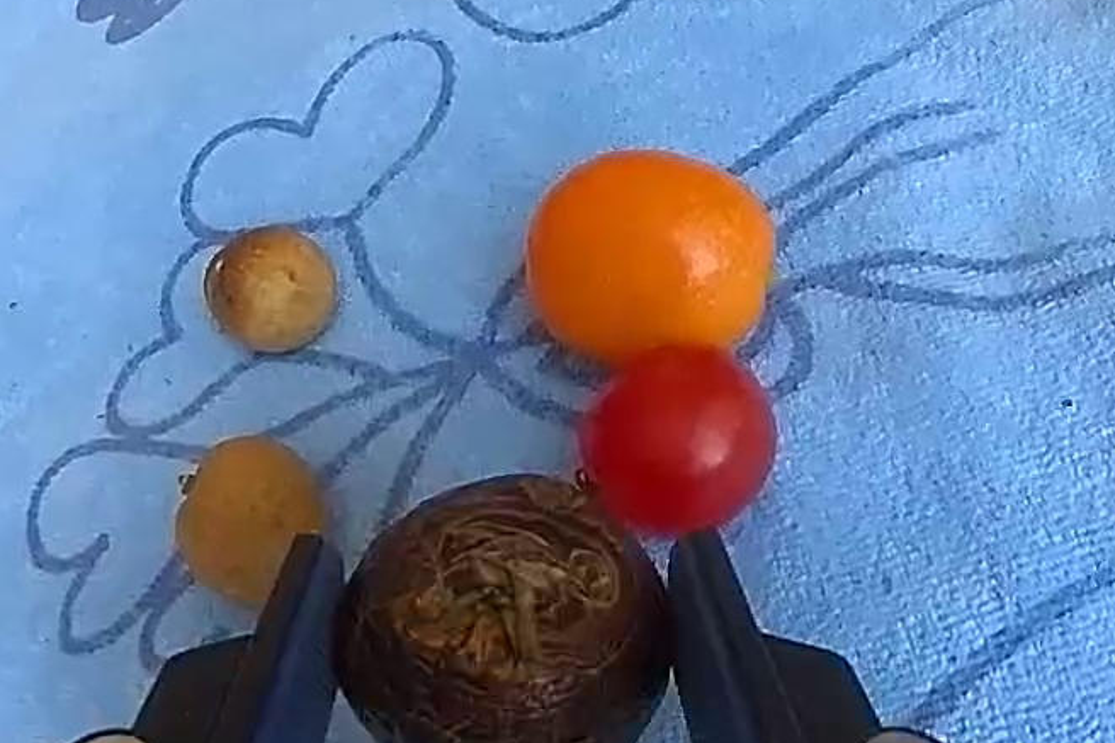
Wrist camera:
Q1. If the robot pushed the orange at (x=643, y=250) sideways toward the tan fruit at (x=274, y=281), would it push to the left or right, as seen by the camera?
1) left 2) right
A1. 1) left

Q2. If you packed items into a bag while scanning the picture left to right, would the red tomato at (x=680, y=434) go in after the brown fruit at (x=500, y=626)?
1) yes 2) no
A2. 1) yes

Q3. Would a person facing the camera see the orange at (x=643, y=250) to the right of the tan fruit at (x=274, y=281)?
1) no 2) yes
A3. 1) no

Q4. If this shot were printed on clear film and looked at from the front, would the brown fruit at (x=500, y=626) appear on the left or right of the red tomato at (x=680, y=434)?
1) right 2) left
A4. 2) left

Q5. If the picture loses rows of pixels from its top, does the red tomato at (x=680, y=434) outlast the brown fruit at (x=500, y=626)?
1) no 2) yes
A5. 1) no

